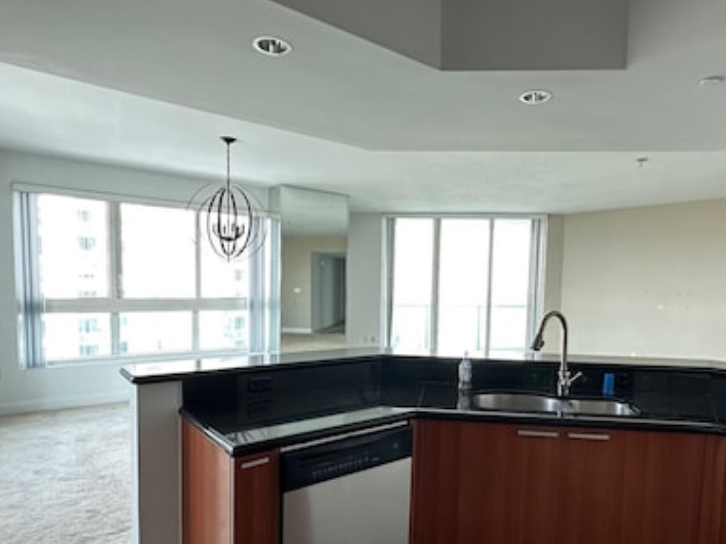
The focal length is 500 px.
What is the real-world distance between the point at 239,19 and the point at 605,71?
4.35 feet

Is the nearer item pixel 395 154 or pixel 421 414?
pixel 421 414

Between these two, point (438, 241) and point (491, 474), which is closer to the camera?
point (491, 474)

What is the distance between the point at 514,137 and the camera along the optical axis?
111 inches

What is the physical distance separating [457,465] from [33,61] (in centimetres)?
239

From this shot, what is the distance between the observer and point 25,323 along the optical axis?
5.39 metres

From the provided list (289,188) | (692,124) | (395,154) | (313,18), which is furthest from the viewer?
(289,188)

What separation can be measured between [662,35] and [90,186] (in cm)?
555

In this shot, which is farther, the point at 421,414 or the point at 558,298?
the point at 558,298

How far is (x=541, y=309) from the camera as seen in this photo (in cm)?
779

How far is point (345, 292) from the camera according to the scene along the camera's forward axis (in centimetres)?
771

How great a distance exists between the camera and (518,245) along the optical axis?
7.99m

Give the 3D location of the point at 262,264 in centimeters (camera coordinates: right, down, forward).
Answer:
(-127, -6, 679)

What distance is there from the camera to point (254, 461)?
167cm

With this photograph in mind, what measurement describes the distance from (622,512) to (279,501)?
1.43m

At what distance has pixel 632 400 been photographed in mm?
2292

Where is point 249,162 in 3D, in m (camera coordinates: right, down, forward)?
(-1.12, -1.09, 5.38)

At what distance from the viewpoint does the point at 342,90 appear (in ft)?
7.48

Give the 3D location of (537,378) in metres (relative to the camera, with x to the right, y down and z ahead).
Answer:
(0.95, 0.58, 2.55)

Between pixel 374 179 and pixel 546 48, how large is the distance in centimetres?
403

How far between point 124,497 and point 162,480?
144cm

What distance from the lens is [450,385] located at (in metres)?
2.63

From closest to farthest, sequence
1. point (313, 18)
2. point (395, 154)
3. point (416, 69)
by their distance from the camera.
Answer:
point (313, 18)
point (416, 69)
point (395, 154)
